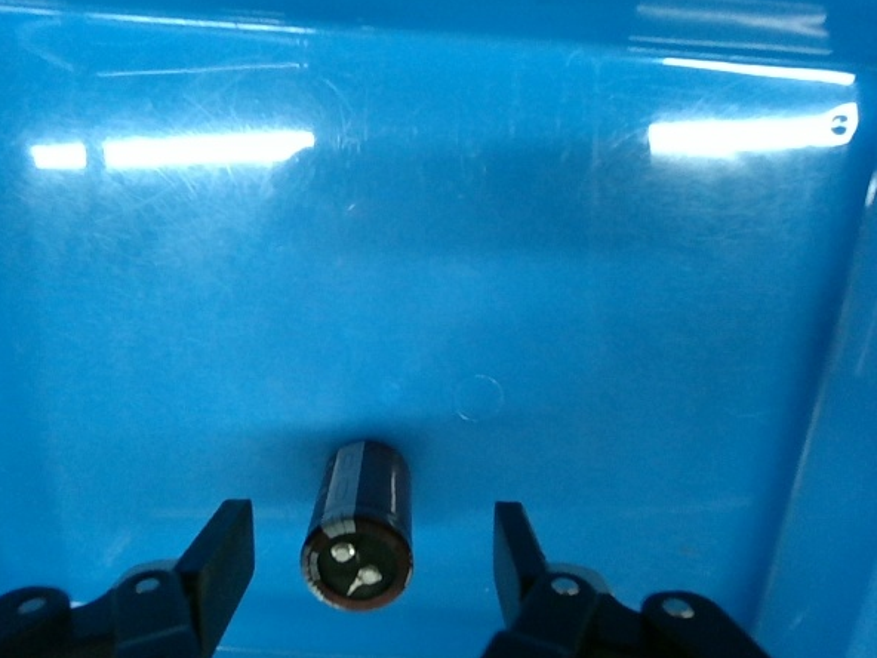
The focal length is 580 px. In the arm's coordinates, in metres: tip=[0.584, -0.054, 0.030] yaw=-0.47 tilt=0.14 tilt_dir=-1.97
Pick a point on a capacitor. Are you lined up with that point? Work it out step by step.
Capacitor: pixel (360, 523)
Going straight down, the gripper lands at: (371, 546)
Gap right in the picture ≈ -0.002 m
Gap up in the picture ≈ 0.013 m
Picture right, in the arm's axes = (cos(yaw), sin(yaw)) = (cos(-0.47), sin(-0.47)) = (0.892, -0.453)
Picture up, in the arm's axes = (-sin(yaw), cos(yaw)) = (0.453, 0.892)
Move = gap right × picture right + gap up × picture up = -0.002 × (0.892, -0.453) + 0.013 × (0.453, 0.892) = (0.004, 0.013) m
Goal = tip + move = (0.584, -0.054) + (0.004, 0.013) = (0.588, -0.041) m
Distance to move = √(0.004² + 0.013²) = 0.014 m
Lined up (within 0.02 m)? 0.014 < 0.02, so yes
